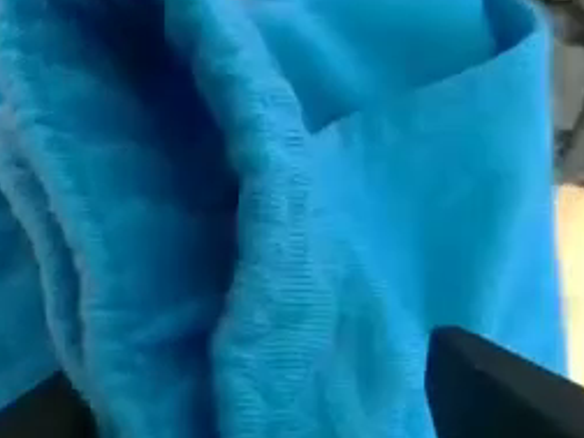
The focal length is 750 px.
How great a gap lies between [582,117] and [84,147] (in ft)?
0.441

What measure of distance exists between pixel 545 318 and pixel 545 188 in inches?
0.93

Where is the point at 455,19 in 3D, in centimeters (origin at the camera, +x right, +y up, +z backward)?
(2.8, 3.5, -13.5)

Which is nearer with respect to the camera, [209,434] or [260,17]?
[209,434]

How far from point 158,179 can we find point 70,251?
0.015 m

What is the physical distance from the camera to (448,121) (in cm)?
12.5

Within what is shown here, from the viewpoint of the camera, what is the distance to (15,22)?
0.093 m

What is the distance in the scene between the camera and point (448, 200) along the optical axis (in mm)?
124

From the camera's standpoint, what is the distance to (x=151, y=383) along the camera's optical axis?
3.36 inches

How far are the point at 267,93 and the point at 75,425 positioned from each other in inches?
1.78

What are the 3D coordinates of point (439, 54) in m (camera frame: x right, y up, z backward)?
(0.025, 0.028, -0.133)

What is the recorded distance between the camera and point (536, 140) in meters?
0.132

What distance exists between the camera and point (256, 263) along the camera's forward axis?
8.9 cm

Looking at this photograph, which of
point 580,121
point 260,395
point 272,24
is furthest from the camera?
point 580,121

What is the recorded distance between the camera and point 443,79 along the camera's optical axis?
0.125 metres

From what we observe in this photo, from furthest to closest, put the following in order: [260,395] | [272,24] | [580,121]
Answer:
1. [580,121]
2. [272,24]
3. [260,395]

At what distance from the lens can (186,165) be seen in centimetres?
9.9

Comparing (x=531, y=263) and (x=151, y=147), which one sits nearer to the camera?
(x=151, y=147)

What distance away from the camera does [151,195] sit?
9.4 cm

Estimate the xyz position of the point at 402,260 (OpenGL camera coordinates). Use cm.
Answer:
(1.7, -0.7, -12.0)

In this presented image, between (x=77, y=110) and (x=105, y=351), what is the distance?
32 mm

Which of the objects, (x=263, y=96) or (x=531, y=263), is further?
(x=531, y=263)
